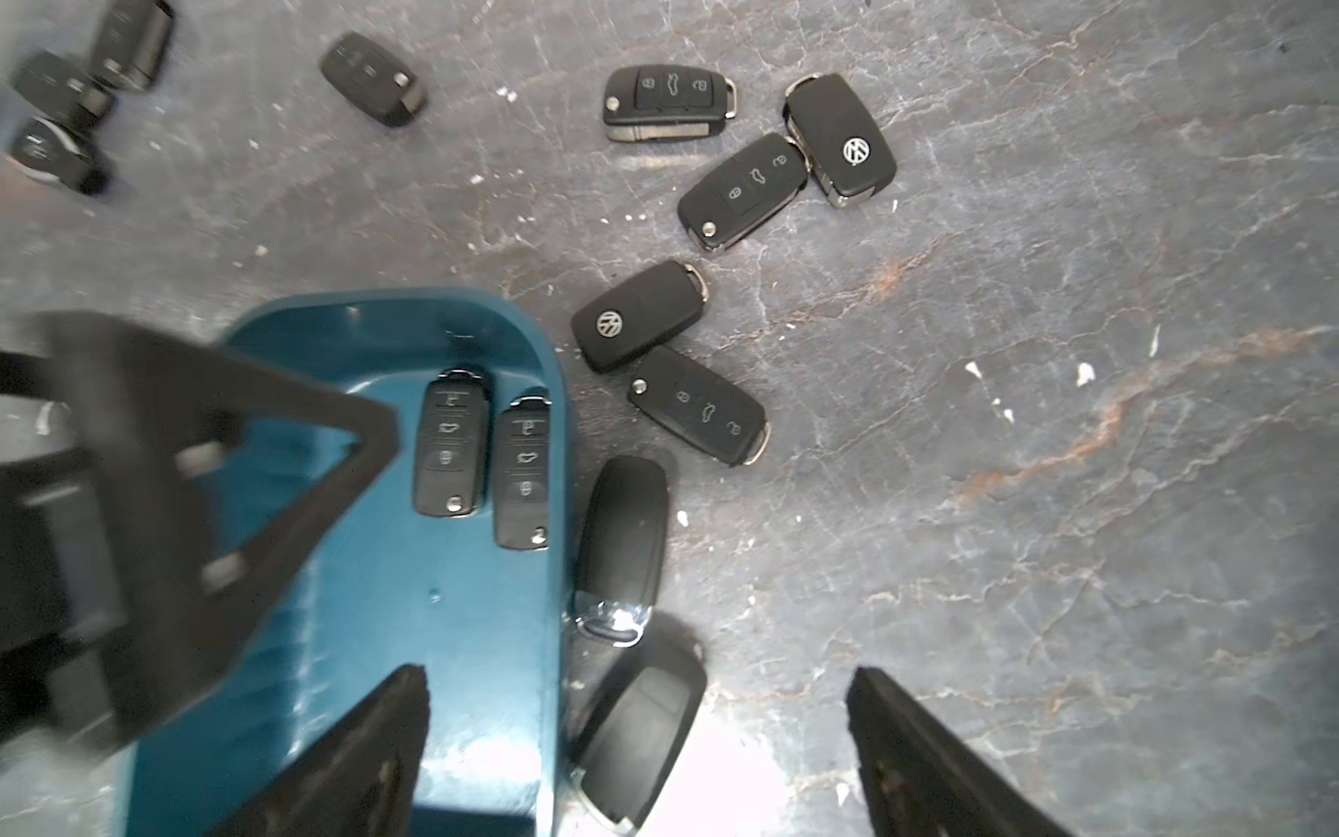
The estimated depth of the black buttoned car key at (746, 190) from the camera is 23.2 centimetres.
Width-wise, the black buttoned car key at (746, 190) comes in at 3.5 centimetres.
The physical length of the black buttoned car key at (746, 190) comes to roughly 6.7 centimetres.
